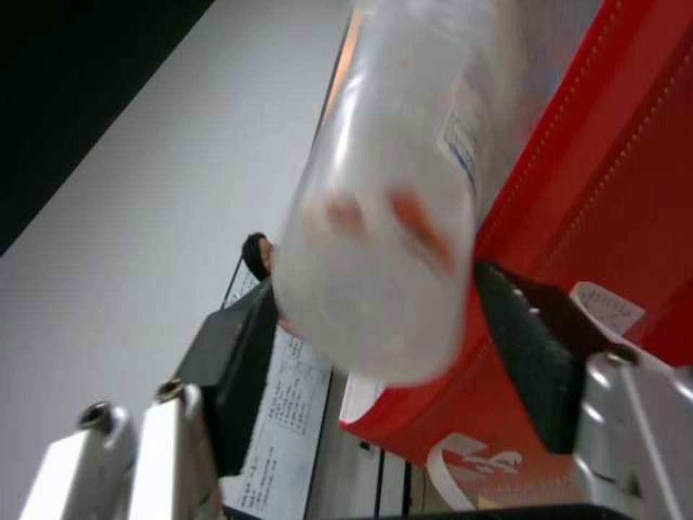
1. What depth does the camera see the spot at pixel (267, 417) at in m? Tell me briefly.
Roughly 2.22 m.
